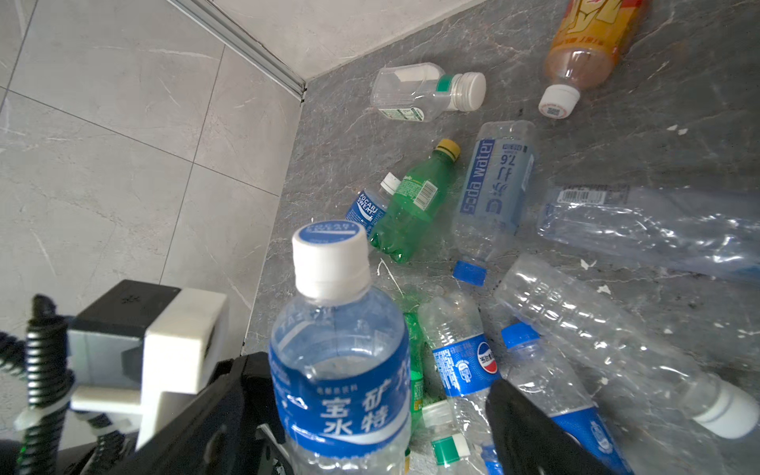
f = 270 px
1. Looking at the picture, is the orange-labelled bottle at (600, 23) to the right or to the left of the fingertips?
Right
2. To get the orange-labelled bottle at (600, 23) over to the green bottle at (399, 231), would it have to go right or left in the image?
Left
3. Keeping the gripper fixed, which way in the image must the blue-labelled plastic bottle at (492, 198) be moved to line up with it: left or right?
Left
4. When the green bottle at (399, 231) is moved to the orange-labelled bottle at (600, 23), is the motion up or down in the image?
Up
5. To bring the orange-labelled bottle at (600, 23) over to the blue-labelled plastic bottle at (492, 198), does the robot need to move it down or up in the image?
Down
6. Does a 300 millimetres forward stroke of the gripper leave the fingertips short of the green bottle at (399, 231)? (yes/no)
No
